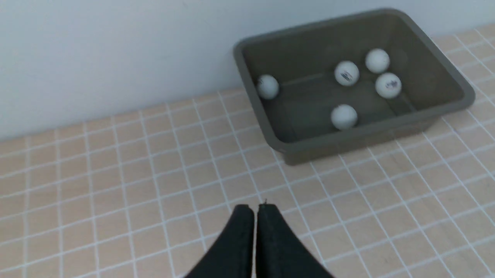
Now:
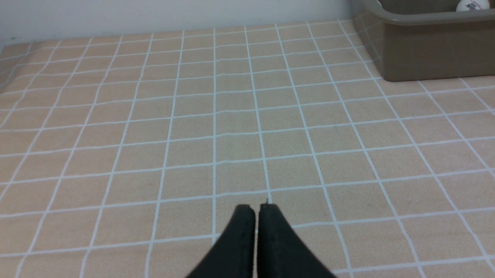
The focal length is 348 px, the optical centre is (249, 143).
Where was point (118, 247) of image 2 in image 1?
out of view
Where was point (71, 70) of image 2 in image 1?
[21, 189]
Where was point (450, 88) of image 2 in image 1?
[333, 166]
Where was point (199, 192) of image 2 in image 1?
out of view
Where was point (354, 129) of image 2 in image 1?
hidden
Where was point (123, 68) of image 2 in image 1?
[68, 179]
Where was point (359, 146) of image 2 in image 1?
hidden
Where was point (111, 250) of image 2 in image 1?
out of view
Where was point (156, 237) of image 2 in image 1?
out of view
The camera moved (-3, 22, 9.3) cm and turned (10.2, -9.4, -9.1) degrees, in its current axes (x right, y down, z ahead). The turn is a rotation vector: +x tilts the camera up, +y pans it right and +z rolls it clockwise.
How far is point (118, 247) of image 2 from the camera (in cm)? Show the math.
In image 1: out of view, so can't triangulate
Estimated depth ≈ 27.5 cm
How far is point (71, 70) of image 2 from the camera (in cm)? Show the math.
In image 1: (21, 189)
Lens distortion: small
With the camera's turn undone = (21, 189) rotated by (-10.2, 9.4, 9.1) degrees = (81, 216)
Shift in y = 216 − 70 = 146 px
Pixels from centre = 216 − 143 = 73 px
Depth = (focal length × move down − pixels from centre × move ahead) / shift = (348 × 22 − 73 × 9.3) / 146 = (7656 − 678.9) / 146 = 6977.1 / 146 = 47.8 cm
